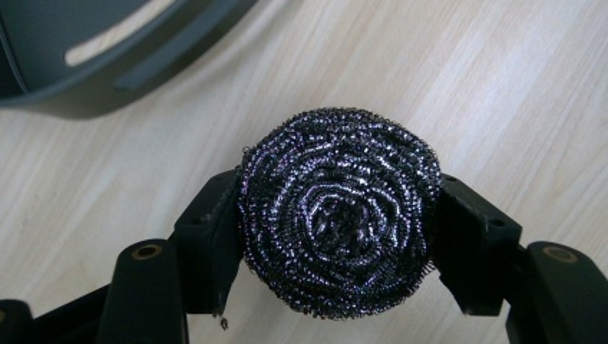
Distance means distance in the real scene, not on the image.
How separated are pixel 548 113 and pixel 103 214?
8.64 inches

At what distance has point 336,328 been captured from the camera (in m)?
0.154

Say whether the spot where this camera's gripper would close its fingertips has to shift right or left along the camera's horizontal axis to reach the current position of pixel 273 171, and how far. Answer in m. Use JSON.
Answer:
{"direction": "left", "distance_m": 0.018}

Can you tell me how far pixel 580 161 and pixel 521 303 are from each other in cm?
12.3

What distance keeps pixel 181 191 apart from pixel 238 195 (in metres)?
0.078

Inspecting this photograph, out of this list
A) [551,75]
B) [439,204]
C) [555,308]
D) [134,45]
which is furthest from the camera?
[551,75]

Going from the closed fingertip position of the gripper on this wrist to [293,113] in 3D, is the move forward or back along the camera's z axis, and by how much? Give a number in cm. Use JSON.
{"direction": "forward", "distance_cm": 3.4}

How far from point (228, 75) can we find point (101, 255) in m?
0.109

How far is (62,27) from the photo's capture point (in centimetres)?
14.6

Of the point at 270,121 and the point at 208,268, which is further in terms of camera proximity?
the point at 270,121

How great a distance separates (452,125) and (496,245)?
9.1cm

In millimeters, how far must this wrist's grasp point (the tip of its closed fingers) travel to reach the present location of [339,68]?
66

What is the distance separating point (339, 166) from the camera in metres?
0.078

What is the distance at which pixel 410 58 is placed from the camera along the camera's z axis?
0.145m

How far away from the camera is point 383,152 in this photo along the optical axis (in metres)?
0.080

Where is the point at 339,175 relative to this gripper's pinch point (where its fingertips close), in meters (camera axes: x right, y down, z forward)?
(-0.001, -0.007, -0.036)

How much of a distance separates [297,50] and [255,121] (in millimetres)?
38

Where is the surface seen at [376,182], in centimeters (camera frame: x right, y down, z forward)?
(1.8, 0.3, 7.9)

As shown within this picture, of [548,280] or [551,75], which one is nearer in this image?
[548,280]

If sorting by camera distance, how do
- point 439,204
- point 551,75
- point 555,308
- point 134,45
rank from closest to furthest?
point 555,308
point 439,204
point 134,45
point 551,75

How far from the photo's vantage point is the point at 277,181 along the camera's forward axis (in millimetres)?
80

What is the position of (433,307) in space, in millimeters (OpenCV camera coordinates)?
(64, 67, 153)

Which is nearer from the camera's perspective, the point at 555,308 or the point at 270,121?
the point at 555,308

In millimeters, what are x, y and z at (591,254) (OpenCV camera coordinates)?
(140, 40, 150)

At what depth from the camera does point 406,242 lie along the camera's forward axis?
79mm

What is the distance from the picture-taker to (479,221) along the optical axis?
71 mm

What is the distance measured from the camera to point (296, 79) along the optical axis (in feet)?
0.482
